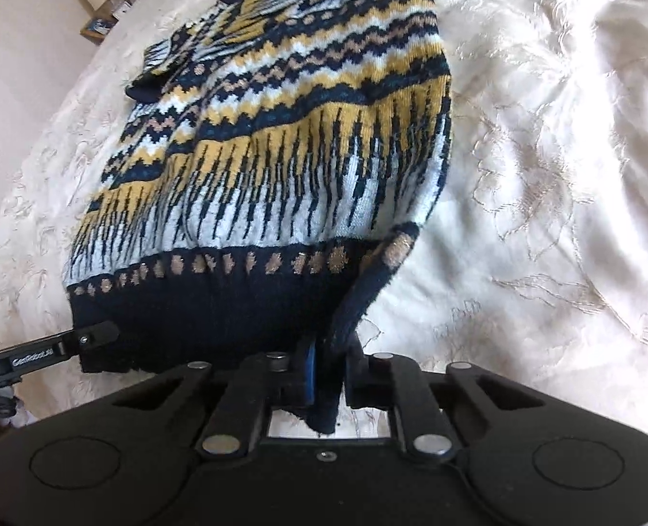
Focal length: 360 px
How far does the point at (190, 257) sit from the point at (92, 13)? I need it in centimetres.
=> Best guess: 225.7 centimetres.
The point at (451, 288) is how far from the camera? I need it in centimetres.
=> It's about 15.1 centimetres away.
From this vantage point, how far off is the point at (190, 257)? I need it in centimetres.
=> It's 21.4 centimetres away.
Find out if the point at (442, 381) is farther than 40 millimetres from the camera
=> yep
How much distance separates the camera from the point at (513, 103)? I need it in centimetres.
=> Somewhere near 15.1 centimetres.
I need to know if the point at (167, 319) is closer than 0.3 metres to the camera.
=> yep
